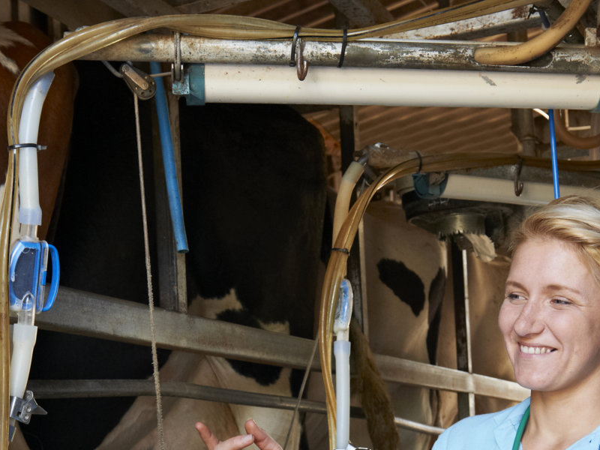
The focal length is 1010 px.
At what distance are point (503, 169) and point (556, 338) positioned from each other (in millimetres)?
1905

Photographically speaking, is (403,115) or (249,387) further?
(403,115)

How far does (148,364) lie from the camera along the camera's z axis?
3523 mm

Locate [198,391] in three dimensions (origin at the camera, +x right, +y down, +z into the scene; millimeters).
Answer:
(-300, 493, 3023)

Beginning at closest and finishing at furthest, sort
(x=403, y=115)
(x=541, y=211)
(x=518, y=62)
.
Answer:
(x=541, y=211), (x=518, y=62), (x=403, y=115)

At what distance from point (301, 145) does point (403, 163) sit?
2.79 feet

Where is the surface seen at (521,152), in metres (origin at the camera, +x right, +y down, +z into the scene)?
(1.03, -0.34, 4.68)

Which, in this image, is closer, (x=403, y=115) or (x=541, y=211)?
(x=541, y=211)

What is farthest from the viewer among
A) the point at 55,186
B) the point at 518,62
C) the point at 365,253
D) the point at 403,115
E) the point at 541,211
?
the point at 403,115

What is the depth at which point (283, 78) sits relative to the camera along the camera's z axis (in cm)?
222

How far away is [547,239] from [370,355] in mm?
2155

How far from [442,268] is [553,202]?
4854 mm

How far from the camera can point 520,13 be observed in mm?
2404

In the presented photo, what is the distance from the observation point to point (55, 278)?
6.73 ft

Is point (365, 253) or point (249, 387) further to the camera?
point (365, 253)

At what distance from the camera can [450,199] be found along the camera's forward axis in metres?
3.86

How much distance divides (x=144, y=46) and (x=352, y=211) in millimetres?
1068

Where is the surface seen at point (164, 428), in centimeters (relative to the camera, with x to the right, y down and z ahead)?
(-49, 73, 367)

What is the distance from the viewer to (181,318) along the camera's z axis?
2807 mm

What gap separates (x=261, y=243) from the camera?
3.83m

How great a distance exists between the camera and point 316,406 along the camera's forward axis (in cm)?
355

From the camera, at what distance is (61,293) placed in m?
2.30

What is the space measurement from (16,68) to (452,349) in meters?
4.86
